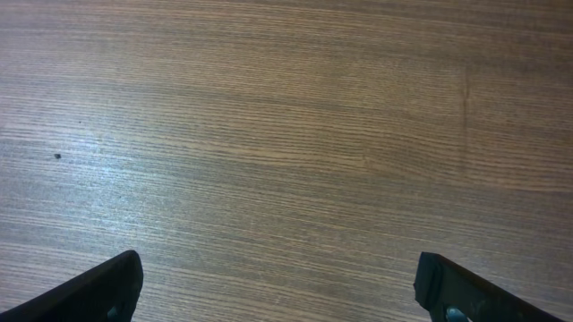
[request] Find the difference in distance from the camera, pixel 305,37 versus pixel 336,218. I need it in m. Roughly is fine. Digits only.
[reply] 0.05
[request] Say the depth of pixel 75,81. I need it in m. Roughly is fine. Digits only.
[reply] 0.25
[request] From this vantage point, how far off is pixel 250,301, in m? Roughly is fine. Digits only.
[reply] 0.20
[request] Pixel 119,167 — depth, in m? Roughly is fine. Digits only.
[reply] 0.23
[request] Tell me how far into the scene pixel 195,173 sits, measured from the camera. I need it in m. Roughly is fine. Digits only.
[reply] 0.22
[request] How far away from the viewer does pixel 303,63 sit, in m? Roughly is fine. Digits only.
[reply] 0.25
